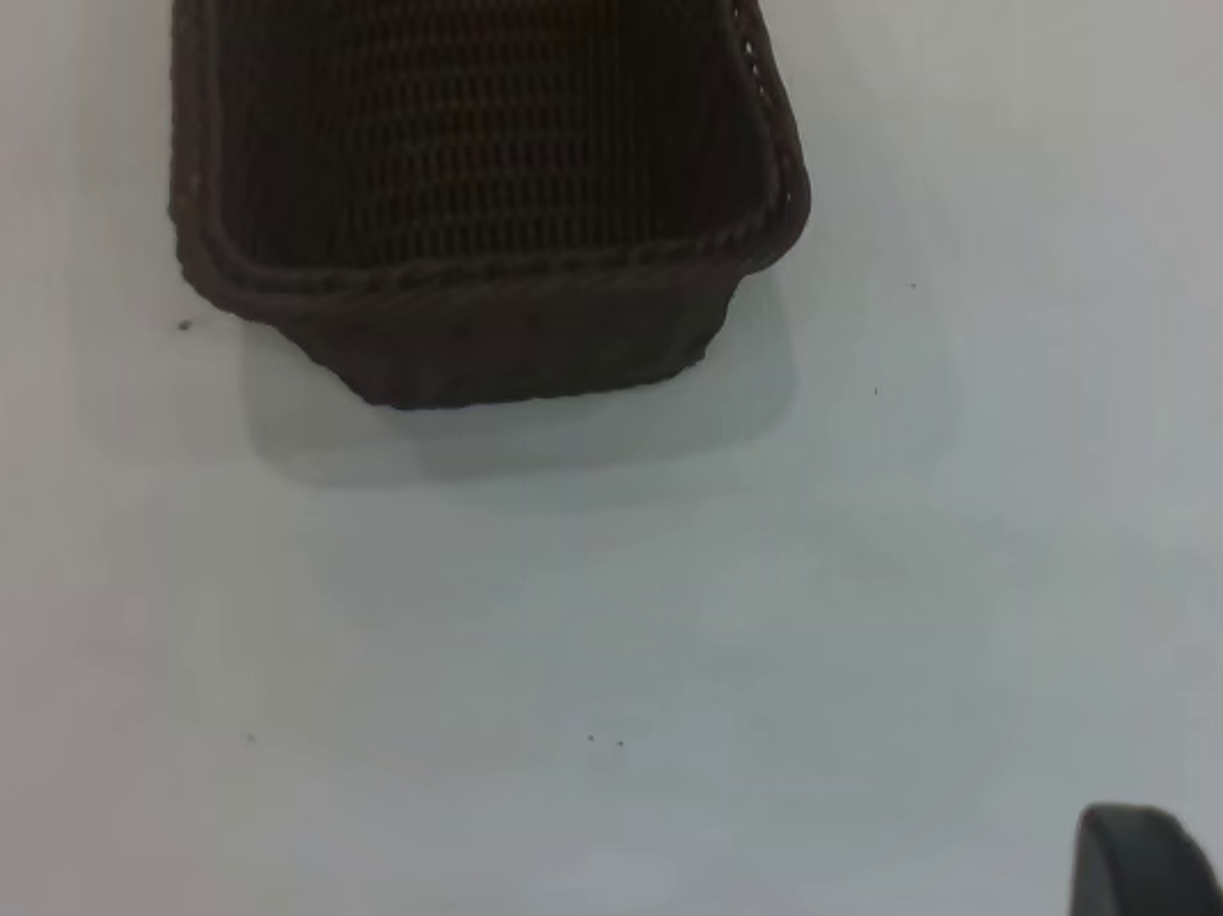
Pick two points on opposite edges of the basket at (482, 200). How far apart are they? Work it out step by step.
Real span ~ 19.0 cm
Opposite edges: (172, 203), (807, 203)
Apparent span = 807 - 172 = 635 px
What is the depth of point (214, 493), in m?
0.498
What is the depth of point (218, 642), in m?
0.468
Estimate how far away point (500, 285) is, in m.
0.411
